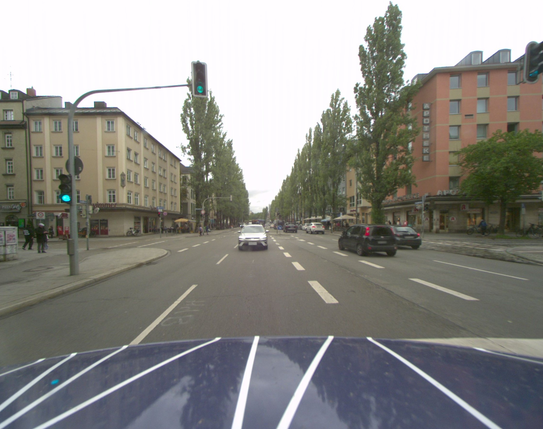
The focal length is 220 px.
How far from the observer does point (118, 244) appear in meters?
18.9

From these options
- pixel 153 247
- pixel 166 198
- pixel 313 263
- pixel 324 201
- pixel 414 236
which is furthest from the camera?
pixel 324 201

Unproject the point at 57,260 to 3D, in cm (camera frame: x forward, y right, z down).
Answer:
(1039, -1104, 234)

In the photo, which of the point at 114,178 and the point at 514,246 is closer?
the point at 514,246

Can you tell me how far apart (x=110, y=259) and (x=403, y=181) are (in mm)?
27986

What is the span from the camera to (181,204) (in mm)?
51999

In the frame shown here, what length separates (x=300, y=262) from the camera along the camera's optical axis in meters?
9.19

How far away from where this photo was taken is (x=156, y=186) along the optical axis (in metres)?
36.5

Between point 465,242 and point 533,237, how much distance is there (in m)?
11.7

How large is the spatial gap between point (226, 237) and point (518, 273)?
22.8 metres

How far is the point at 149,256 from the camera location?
36.2 ft

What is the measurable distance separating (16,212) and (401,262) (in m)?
41.8

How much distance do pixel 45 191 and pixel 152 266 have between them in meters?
30.2

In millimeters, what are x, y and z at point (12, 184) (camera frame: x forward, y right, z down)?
(26230, -33463, -3876)

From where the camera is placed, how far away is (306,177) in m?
66.9

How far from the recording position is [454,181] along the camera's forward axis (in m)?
27.3

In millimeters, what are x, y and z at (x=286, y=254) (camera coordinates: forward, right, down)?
(11862, 748, 2194)

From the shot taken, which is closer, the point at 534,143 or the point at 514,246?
the point at 514,246

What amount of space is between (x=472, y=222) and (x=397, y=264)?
26506mm

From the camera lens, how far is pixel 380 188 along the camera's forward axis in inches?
1075

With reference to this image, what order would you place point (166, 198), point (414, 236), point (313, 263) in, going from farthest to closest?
point (166, 198) > point (414, 236) > point (313, 263)

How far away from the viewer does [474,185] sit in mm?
20862

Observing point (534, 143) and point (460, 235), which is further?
point (460, 235)
